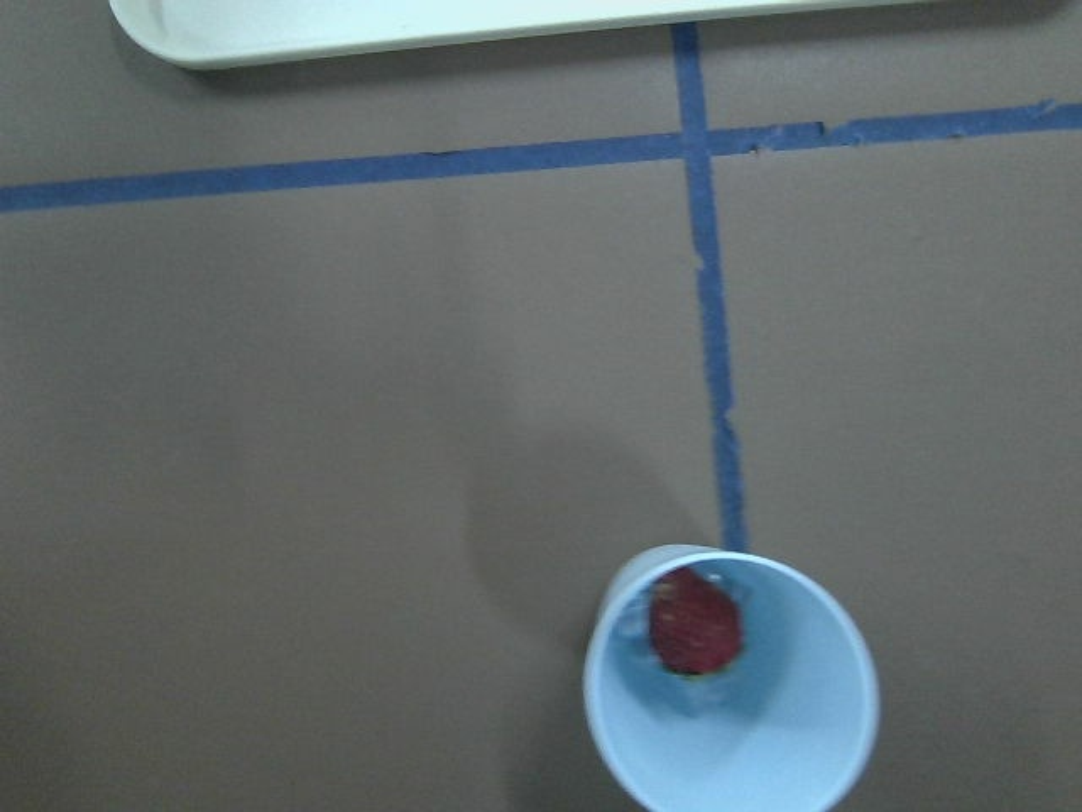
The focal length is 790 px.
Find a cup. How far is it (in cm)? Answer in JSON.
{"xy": [771, 735], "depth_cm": 25.2}
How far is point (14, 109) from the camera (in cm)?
30.1
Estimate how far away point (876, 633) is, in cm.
29.2
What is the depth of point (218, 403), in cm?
29.8
